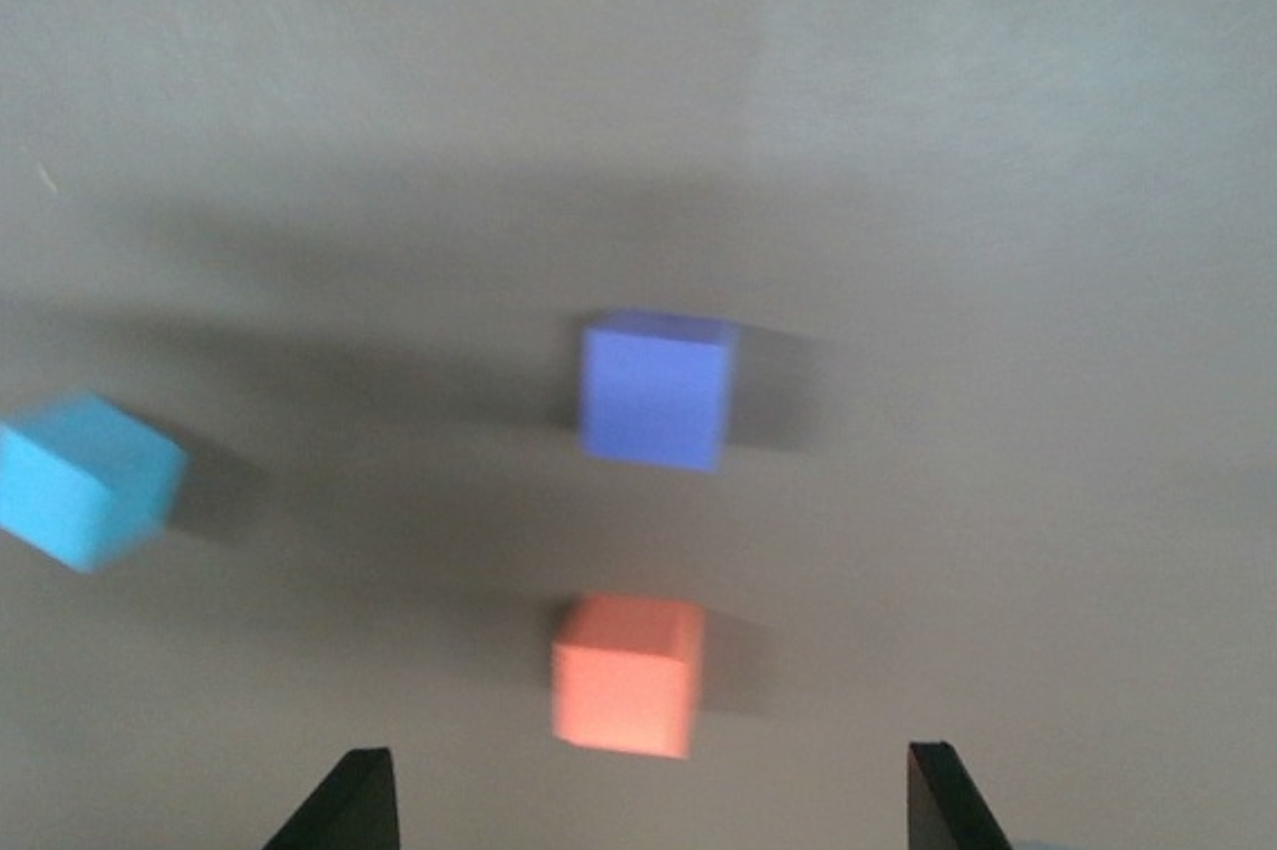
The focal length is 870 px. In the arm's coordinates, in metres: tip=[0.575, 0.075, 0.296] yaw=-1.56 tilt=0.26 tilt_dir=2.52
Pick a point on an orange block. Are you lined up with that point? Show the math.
Orange block: at (627, 653)
Going straight down, the gripper lands at: (772, 375)
Error right in the image: about -0.070 m
Error up in the image: about -0.136 m
Image right, in the arm's axes = (cos(yaw), sin(yaw)) = (cos(-1.56), sin(-1.56)) = (0.011, -1.000)
Image up, in the arm's axes = (-sin(yaw), cos(yaw)) = (1.000, 0.011)
Move = error right * image right + error up * image up = -0.070 * (0.011, -1.000) + (-0.136) * (1.000, 0.011) = (-0.137, 0.069) m
Target = tip + move = (0.575, 0.075) + (-0.137, 0.069) = (0.438, 0.144) m
Distance to move = sqrt((-0.137)^2 + 0.069^2) = 0.153 m
Lined up (within 0.02 m)? 0.153 >= 0.02, so no
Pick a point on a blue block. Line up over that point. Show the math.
Blue block: at (84, 481)
Going straight down, the gripper lands at: (772, 375)
Error right in the image: about -0.362 m
Error up in the image: about -0.049 m
Image right, in the arm's axes = (cos(yaw), sin(yaw)) = (cos(-1.56), sin(-1.56)) = (0.011, -1.000)
Image up, in the arm's axes = (-sin(yaw), cos(yaw)) = (1.000, 0.011)
Move = error right * image right + error up * image up = -0.362 * (0.011, -1.000) + (-0.049) * (1.000, 0.011) = (-0.053, 0.361) m
Target = tip + move = (0.575, 0.075) + (-0.053, 0.361) = (0.522, 0.436) m
Distance to move = sqrt((-0.053)^2 + 0.361^2) = 0.365 m
Lined up to begin with (within 0.02 m)? 0.365 >= 0.02, so no
